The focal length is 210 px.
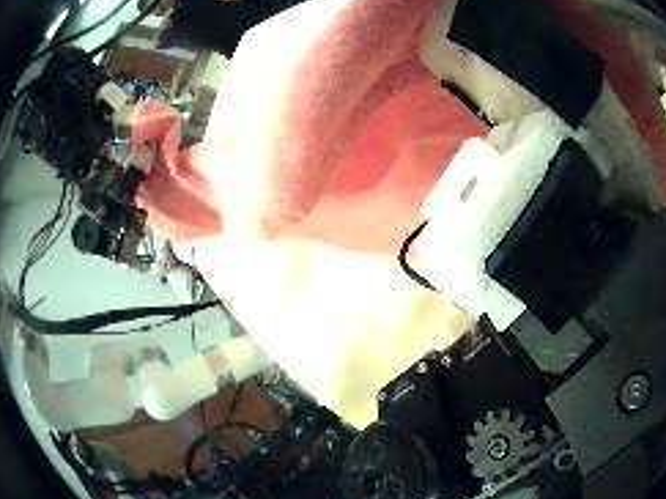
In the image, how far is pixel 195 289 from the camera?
131.0 centimetres

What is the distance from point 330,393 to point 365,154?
0.371 metres

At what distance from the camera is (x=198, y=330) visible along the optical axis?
176.5 centimetres

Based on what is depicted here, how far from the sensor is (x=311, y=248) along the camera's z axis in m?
0.302

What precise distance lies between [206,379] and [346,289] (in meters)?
0.346

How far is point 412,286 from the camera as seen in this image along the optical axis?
21.7cm

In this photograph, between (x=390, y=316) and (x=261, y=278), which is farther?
(x=261, y=278)

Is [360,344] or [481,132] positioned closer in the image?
[481,132]

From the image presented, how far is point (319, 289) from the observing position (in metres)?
0.301

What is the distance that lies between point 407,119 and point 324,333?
0.302 metres

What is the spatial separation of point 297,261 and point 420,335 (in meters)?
0.205

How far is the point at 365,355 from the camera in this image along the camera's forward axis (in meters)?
0.264

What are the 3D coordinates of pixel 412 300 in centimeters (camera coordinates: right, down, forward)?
(8.8, 5.8, 21.9)

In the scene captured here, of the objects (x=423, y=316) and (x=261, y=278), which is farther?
(x=261, y=278)

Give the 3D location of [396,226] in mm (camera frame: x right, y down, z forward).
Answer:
(66, -25, 210)

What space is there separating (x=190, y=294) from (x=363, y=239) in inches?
59.43

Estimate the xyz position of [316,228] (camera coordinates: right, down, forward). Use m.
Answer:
(-0.022, -0.027, 0.268)

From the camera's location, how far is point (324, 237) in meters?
0.264

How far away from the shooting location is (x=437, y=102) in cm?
15.5

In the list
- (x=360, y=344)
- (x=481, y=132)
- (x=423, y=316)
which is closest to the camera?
(x=481, y=132)

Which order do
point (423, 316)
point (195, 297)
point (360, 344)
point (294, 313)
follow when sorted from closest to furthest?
point (423, 316)
point (360, 344)
point (294, 313)
point (195, 297)

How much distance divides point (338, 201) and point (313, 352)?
0.809 feet

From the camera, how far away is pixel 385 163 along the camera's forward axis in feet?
0.658
